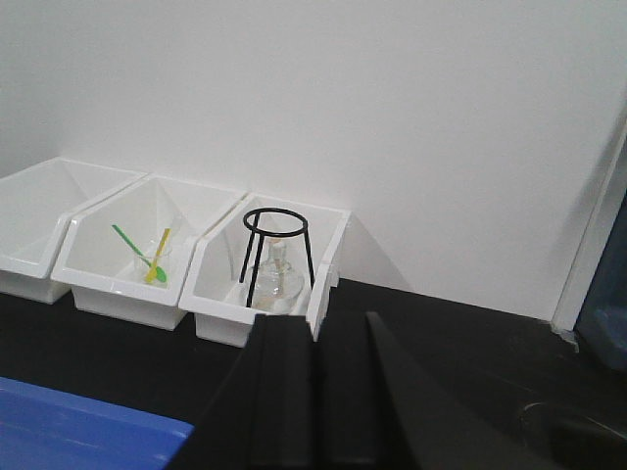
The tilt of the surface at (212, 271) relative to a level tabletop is 86 deg.
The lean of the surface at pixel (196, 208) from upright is 4 deg.
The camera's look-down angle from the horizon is 25 deg.
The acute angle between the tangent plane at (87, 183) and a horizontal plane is 86 deg.
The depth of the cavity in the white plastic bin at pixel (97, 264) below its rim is 0.099 meters.
